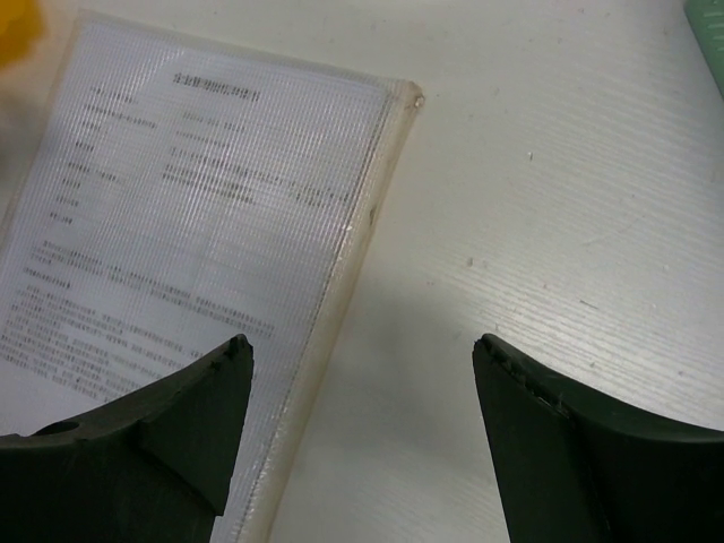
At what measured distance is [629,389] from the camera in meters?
0.212

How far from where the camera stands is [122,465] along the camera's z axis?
70 mm

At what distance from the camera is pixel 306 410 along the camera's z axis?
239 mm

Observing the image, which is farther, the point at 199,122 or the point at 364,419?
the point at 199,122

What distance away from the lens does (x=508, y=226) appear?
0.230 meters

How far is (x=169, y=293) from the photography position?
261mm

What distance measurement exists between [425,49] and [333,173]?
0.087 meters

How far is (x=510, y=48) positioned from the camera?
0.783ft

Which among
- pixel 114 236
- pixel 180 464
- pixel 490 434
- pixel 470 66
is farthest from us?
pixel 114 236

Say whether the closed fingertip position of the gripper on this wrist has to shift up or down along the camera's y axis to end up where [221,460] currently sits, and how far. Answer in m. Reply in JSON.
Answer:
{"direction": "down", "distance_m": 0.025}

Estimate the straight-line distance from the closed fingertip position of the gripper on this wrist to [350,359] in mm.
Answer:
93

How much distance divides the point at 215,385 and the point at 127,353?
0.184 m

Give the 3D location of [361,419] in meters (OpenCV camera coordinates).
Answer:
(0.000, 0.077, 0.234)

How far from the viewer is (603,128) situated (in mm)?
226

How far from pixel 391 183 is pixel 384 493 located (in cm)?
16.4

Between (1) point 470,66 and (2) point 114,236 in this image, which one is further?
(2) point 114,236

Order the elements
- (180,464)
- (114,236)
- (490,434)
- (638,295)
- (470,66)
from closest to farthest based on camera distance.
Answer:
(180,464)
(490,434)
(638,295)
(470,66)
(114,236)

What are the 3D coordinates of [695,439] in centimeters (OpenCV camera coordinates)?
(4.5, 2.2, 5.8)

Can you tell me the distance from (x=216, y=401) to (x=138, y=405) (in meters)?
0.026

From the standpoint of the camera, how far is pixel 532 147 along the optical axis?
23.1 cm

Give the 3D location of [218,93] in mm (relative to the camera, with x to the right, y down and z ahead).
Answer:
(-86, -109, 268)

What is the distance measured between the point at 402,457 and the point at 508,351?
0.428 ft

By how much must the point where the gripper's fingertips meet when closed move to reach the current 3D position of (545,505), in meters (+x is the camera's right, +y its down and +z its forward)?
(0.040, 0.024, -0.059)

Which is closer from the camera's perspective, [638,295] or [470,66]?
[638,295]

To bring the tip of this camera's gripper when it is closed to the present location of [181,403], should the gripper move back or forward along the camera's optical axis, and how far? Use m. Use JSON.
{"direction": "back", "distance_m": 0.057}

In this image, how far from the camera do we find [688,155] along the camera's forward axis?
0.217 meters

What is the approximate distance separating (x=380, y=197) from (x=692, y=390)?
18.0 centimetres
